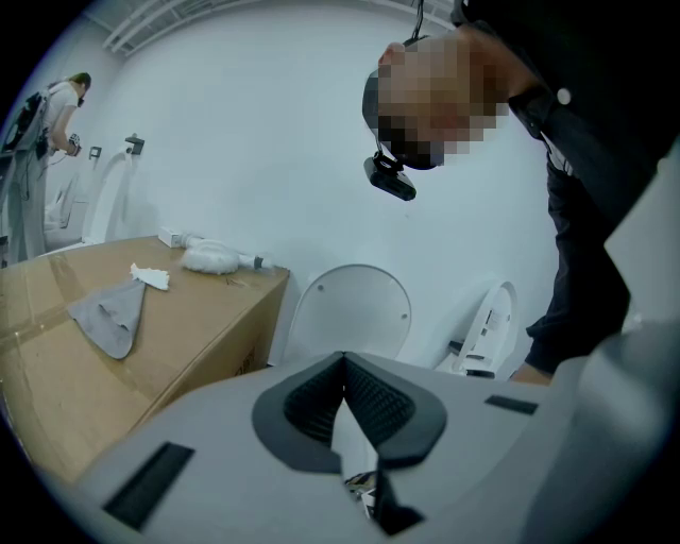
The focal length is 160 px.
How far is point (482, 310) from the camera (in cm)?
66.0
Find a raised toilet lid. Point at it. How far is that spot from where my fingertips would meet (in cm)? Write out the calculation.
Where the fingertips would meet: pixel (351, 347), depth ~ 11.0 cm
Raised toilet lid: pixel (349, 312), depth ~ 45.8 cm
Forward = object depth - fingertip depth = 45.8 - 11.0 = 34.8 cm
Right of the fingertips ~ 1.8 cm
Down from the fingertips ~ 6.2 cm
Total distance = sqrt(forward**2 + right**2 + down**2) = sqrt(34.8**2 + 1.8**2 + 6.2**2) = 35.4 cm
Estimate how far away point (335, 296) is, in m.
0.449
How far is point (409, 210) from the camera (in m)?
0.609
